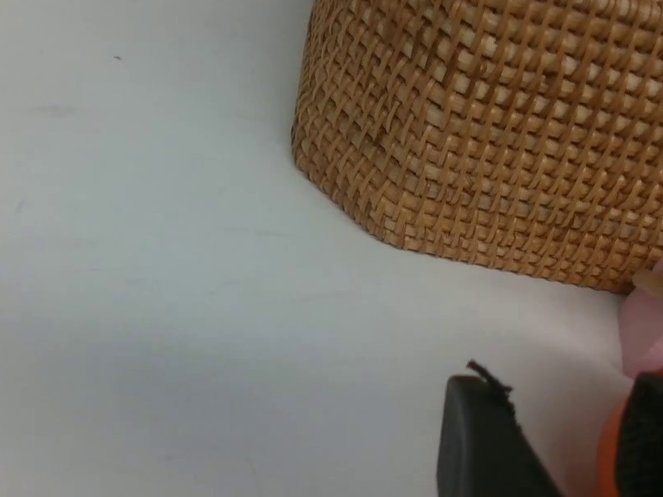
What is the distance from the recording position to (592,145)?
26.5cm

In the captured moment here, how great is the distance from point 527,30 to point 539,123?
0.04 m

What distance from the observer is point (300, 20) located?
1.381 feet

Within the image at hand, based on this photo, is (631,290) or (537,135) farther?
(631,290)

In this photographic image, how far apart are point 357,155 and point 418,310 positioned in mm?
64

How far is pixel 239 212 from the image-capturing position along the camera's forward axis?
29.3 centimetres

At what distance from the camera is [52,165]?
28.2 cm

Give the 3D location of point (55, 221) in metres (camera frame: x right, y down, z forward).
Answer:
(-0.100, -0.010, 0.262)

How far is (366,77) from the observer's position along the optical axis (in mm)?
272

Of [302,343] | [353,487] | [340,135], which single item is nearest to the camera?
[353,487]

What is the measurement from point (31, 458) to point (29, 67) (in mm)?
192

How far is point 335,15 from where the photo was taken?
286 mm

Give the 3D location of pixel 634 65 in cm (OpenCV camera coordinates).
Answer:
(9.5, -5.8, 24.2)

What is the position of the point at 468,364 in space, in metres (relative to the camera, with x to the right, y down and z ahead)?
(0.048, 0.041, 0.268)

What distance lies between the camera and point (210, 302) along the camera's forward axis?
0.26 metres

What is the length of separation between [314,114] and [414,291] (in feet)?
0.27

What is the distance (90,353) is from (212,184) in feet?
0.32

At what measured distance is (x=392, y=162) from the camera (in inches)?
10.87

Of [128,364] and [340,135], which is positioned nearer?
[128,364]

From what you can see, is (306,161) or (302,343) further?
(306,161)

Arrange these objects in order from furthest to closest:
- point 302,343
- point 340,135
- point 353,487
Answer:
point 340,135 → point 302,343 → point 353,487

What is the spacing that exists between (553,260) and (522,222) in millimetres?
26

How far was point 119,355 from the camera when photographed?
9.08 inches
